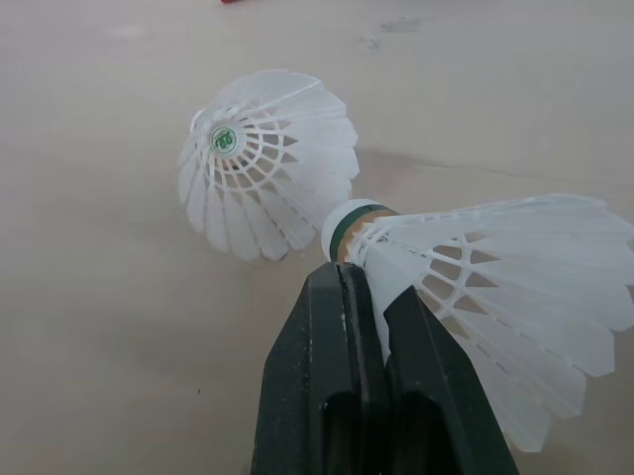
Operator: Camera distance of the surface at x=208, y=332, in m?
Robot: 0.115 metres
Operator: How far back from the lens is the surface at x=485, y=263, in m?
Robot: 0.099 metres
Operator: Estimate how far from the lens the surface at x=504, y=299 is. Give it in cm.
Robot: 9.5 centimetres
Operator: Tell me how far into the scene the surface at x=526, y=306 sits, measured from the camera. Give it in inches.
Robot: 3.7 inches
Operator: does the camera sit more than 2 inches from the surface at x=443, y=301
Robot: yes
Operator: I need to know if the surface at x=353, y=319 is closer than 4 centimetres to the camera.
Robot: no
